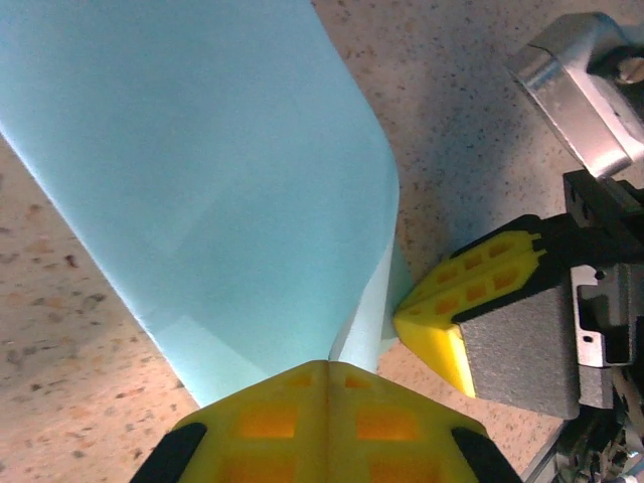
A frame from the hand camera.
[request] Which is more close to camera, the sheet seen at (221, 171) or the worktop seen at (473, 121)?
[reply] sheet
[request] Which one's further back, the spot at (116, 321) or the spot at (280, 296)?
[reply] spot at (280, 296)
[request] What depth does the camera see the spot at (167, 318) at? (in cm) Just the number.
[reply] 11.4
[request] Please estimate how far the sheet seen at (221, 171) lies from the worktop seen at (473, 121). (in cm) Just the number.
[reply] 12.8
